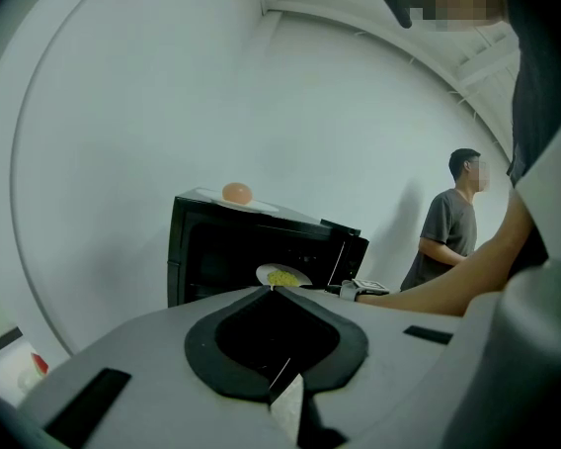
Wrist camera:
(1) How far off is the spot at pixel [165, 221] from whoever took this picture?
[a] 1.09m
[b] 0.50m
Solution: b
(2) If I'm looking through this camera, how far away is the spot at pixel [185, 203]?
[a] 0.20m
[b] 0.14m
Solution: a
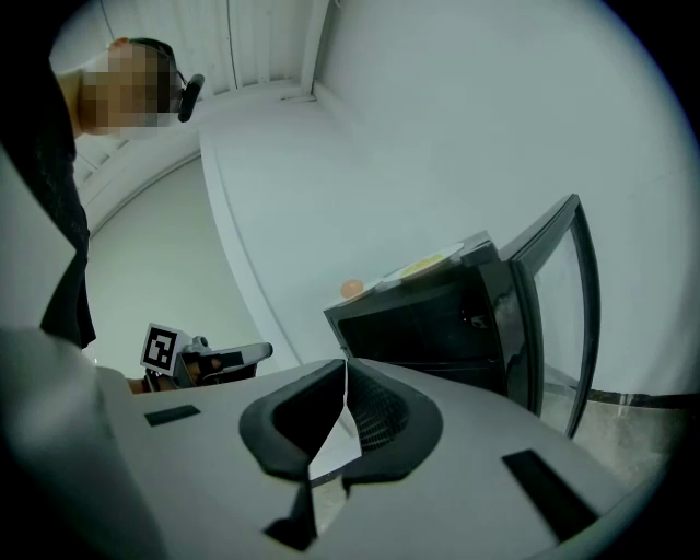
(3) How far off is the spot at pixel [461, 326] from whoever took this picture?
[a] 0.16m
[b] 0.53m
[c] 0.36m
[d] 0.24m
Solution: d
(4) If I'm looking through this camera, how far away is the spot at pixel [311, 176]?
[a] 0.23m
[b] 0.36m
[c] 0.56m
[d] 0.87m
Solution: d
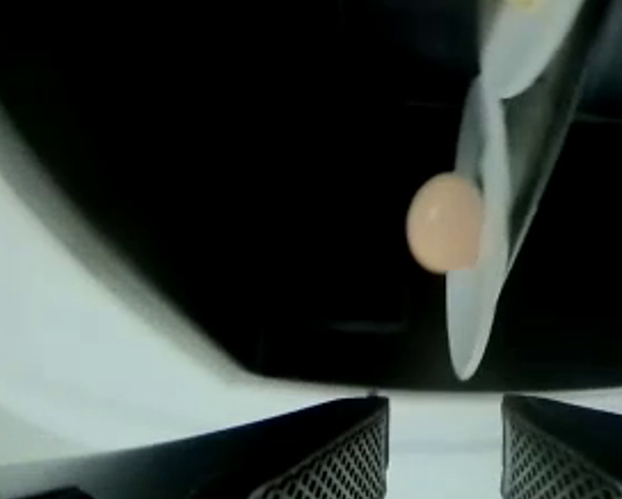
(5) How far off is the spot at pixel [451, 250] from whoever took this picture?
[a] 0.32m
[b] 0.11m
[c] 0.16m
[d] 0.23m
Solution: c
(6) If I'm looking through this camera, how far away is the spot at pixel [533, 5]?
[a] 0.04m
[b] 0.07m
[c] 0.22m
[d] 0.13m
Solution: b
